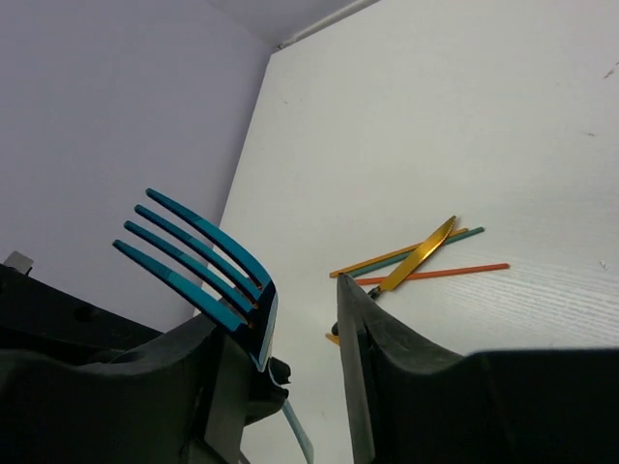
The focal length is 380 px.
lens-to-orange utensil at (440, 275) distance:
365 mm
larger camera distance the spot at pixel (389, 52) or the yellow knife at (418, 253):
the spot at pixel (389, 52)
the spot at pixel (540, 66) z-depth:
341 mm
depth to the spot at pixel (469, 235):
353 mm
closer to camera (the spot at pixel (72, 124) vs the spot at pixel (397, 239)):
the spot at pixel (397, 239)
the orange utensil at (440, 275) distance from the yellow knife at (418, 253):
33 mm
more remote of the spot at pixel (38, 171) and the spot at pixel (455, 177):
the spot at pixel (38, 171)
